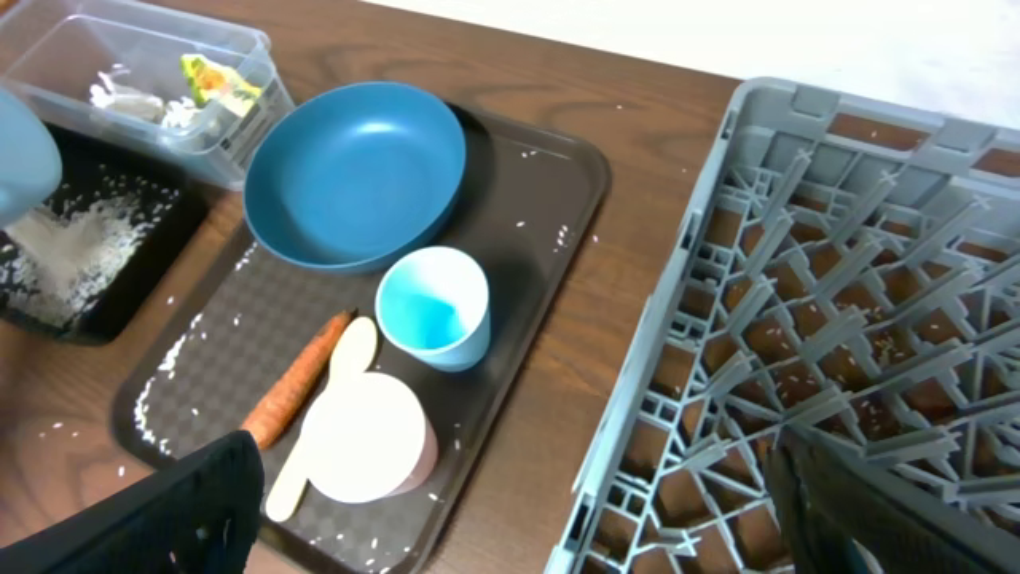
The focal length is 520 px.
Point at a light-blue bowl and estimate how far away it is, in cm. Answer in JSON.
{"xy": [356, 172], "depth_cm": 50.7}
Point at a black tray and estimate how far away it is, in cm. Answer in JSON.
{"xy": [536, 177], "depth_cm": 48.0}
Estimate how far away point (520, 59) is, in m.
0.552
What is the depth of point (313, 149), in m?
0.504
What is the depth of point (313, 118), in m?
0.497
